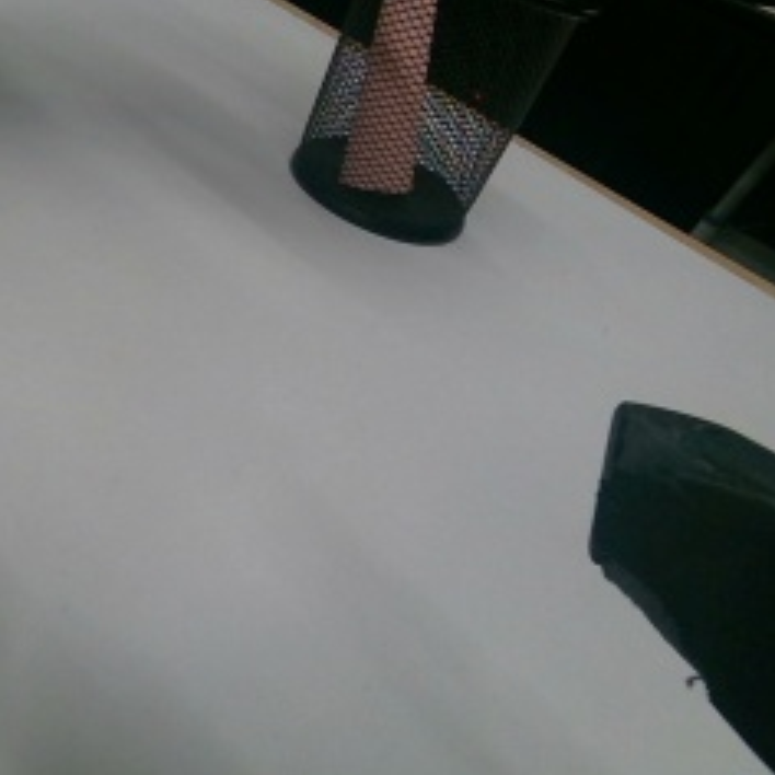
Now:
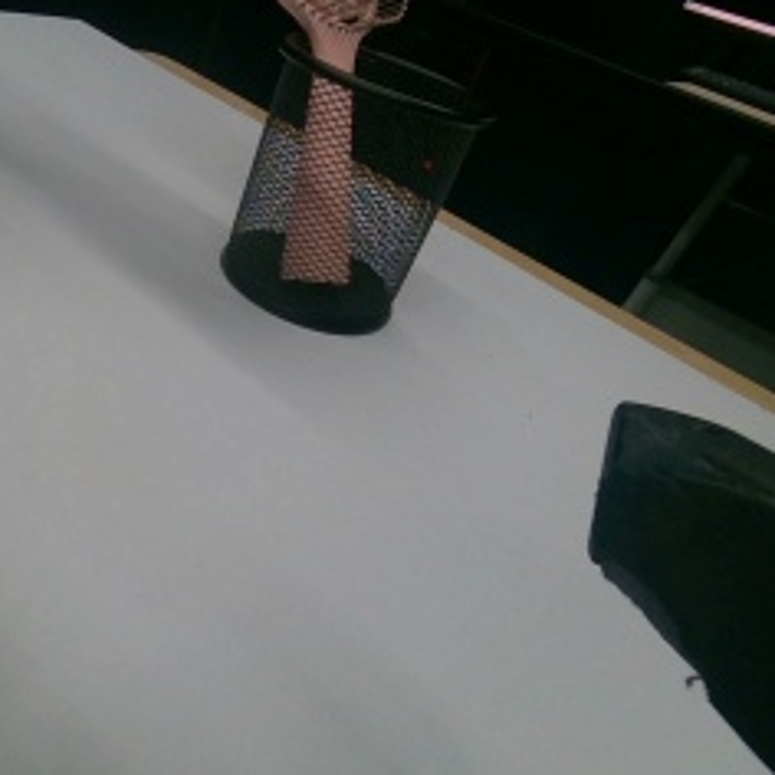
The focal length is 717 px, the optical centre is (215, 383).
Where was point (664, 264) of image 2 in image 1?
[725, 207]
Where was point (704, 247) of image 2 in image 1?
[770, 190]
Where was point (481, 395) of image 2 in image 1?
[553, 311]
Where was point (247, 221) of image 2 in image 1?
[321, 124]
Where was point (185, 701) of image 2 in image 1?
[275, 573]
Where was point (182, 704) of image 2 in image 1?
[272, 575]
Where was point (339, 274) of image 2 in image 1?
[416, 180]
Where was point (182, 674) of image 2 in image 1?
[271, 549]
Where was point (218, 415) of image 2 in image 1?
[294, 314]
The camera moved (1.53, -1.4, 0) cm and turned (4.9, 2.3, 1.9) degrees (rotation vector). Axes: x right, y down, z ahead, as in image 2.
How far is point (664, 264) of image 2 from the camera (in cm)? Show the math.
Match in image 1: (725, 207)
Lens distortion: small
Without the rotation = (725, 207) rotated by (-4.9, -2.3, -1.9) degrees = (670, 259)
Disparity in x = 670 - 664 = 6 px, too small to triangulate
Depth by eye ~ 145.6 cm
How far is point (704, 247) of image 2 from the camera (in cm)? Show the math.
Match in image 1: (770, 190)
Lens distortion: small
Without the rotation = (770, 190) rotated by (-4.9, -2.3, -1.9) degrees = (710, 242)
Disparity in x = 710 - 704 = 6 px, too small to triangulate
Depth by eye ~ 146.0 cm
